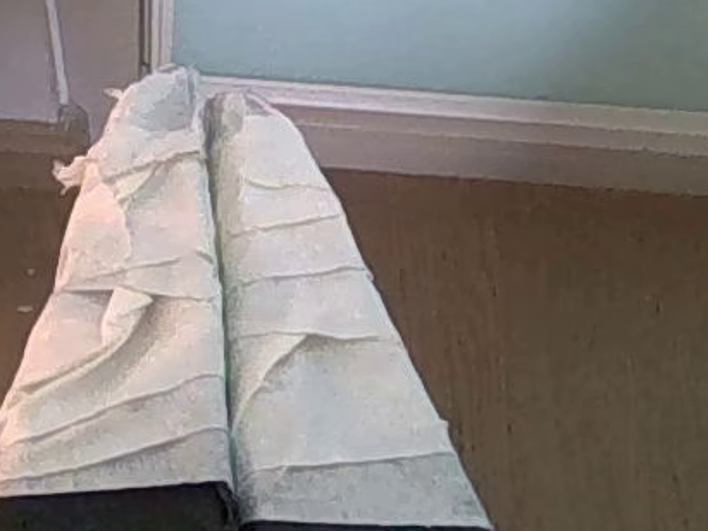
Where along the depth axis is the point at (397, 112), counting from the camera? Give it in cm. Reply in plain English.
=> In camera coordinates, the point at (397, 112) has a depth of 73.5 cm.
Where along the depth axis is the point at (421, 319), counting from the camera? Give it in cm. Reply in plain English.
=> In camera coordinates, the point at (421, 319) has a depth of 75.4 cm.
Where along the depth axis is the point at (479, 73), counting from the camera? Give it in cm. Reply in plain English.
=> In camera coordinates, the point at (479, 73) has a depth of 70.5 cm.
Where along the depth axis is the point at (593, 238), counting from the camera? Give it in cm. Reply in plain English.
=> In camera coordinates, the point at (593, 238) has a depth of 80.3 cm.
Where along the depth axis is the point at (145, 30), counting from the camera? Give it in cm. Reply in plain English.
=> In camera coordinates, the point at (145, 30) has a depth of 62.5 cm.
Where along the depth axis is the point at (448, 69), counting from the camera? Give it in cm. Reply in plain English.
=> In camera coordinates, the point at (448, 69) has a depth of 69.9 cm.
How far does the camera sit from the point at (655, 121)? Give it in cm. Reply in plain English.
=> The camera's distance to the point at (655, 121) comes out to 76.0 cm.
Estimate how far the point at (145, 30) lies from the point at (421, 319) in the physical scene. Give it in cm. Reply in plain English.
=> The real-world distance between the point at (421, 319) and the point at (145, 30) is approximately 26.3 cm.
